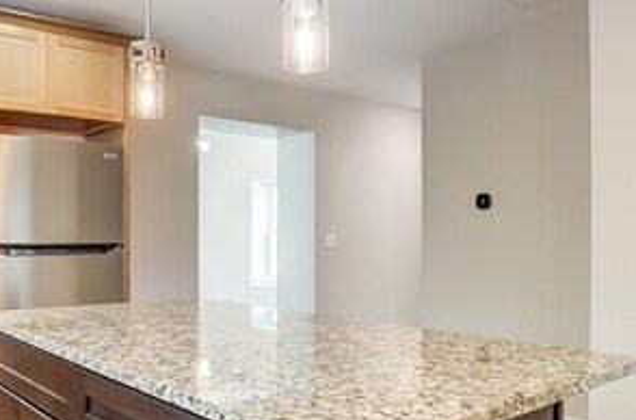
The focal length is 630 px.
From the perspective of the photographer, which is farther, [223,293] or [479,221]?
[223,293]

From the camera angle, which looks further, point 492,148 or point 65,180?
point 492,148

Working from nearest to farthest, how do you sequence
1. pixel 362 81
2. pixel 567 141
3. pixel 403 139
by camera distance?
pixel 567 141
pixel 362 81
pixel 403 139

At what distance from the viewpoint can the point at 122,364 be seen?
4.13 ft

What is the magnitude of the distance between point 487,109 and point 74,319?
10.2ft

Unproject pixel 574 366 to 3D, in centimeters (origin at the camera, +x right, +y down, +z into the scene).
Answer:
(51, 32, 130)

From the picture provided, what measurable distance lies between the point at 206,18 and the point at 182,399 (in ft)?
9.63

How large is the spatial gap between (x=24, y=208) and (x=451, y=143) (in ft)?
9.04

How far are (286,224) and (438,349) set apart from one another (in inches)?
163

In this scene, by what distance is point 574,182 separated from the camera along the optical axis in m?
3.78

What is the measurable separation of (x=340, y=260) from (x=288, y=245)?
48 cm

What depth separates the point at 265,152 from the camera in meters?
7.41

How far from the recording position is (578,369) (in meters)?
1.28

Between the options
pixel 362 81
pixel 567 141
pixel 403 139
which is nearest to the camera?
pixel 567 141

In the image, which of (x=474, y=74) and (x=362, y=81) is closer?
(x=474, y=74)

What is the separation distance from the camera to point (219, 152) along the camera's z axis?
743 cm

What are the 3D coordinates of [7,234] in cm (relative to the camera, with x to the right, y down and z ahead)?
(-156, 13, 300)

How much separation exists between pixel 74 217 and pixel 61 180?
0.20 m

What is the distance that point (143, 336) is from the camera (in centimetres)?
162

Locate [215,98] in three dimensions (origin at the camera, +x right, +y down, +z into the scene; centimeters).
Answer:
(-78, -82, 468)

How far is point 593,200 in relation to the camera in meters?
2.60

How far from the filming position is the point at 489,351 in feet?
4.86

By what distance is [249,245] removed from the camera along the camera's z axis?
729 centimetres
